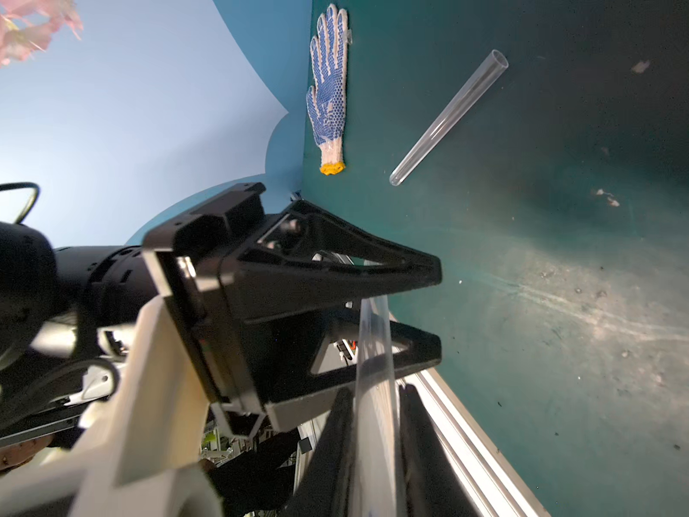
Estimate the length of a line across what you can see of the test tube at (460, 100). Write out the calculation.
Actual span ≈ 14.8 cm
Edge pixels: (389, 178), (503, 55)
Span in pixels = √((503 - 389)² + (178 - 55)²) = 168 px
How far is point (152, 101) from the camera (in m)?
0.485
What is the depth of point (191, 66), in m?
0.483
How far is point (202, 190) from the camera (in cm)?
58.9
